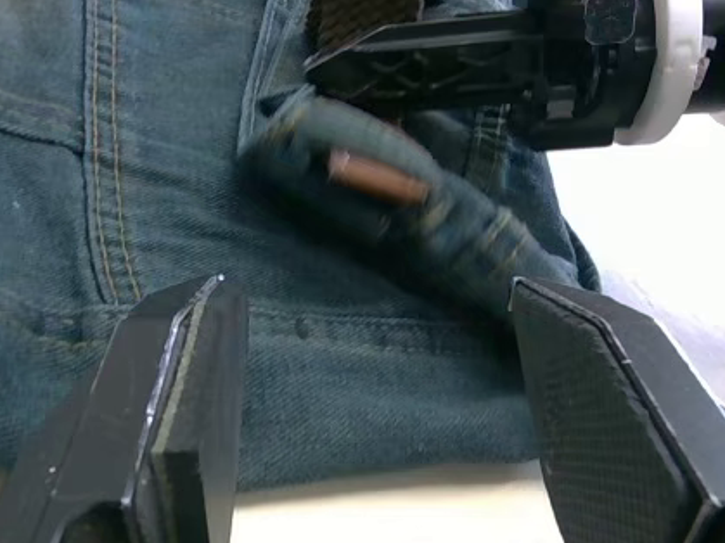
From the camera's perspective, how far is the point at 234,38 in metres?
0.24

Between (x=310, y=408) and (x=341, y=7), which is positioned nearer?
(x=310, y=408)

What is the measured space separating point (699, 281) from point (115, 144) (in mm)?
263

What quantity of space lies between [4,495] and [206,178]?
14.3cm

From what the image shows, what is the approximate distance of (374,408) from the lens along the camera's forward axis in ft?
0.56

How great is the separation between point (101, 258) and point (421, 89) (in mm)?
111

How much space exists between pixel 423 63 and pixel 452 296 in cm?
7.1

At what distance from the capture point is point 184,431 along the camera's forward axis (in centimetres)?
6.1

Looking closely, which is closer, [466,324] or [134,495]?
[134,495]

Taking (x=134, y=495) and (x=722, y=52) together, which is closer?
(x=134, y=495)

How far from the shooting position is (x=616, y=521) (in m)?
0.07

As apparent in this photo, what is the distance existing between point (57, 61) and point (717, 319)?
278mm

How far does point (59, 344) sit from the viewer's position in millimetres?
139

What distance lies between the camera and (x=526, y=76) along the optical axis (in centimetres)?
21.6

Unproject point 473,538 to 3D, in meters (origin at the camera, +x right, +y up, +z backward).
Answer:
(0.028, -0.068, -0.172)

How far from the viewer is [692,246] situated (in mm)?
338

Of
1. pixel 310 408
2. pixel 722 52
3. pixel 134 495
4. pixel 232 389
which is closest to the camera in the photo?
pixel 134 495

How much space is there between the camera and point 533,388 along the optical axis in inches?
3.55

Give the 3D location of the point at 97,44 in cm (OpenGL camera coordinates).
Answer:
(-7.9, 6.8, -20.0)

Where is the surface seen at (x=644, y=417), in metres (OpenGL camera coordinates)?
(0.026, -0.014, -0.065)

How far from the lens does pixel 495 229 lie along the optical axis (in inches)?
7.97

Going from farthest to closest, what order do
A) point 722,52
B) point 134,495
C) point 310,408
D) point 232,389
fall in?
1. point 722,52
2. point 310,408
3. point 232,389
4. point 134,495

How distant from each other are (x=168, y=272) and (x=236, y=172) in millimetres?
46
